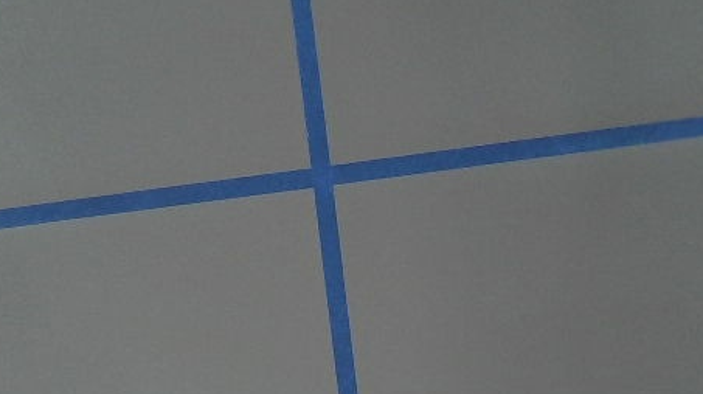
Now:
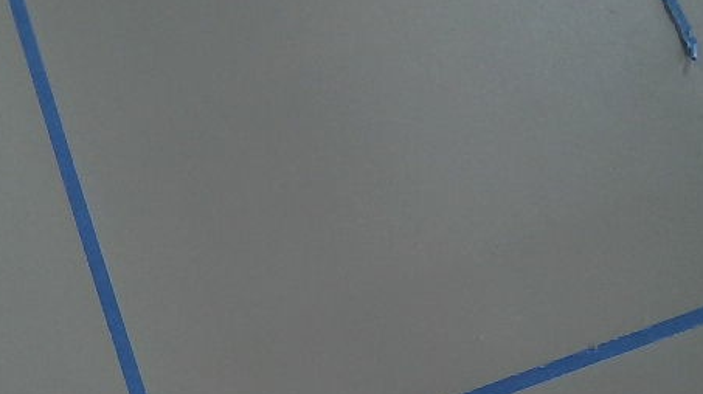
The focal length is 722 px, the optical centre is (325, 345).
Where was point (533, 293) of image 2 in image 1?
out of view
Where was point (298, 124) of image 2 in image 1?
out of view
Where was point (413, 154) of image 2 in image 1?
out of view
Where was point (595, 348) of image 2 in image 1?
out of view
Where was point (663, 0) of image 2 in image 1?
out of view
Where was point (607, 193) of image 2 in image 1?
out of view
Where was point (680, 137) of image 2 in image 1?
out of view
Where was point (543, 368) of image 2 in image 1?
out of view
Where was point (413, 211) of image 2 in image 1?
out of view
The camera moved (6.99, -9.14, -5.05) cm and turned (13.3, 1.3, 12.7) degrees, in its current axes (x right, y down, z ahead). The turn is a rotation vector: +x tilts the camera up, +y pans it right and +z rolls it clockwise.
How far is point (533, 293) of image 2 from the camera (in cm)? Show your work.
Match in image 1: out of view, so can't triangulate
Estimated depth ≈ 43.5 cm
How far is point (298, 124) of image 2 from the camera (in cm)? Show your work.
Match in image 1: out of view, so can't triangulate
Estimated depth ≈ 45.8 cm
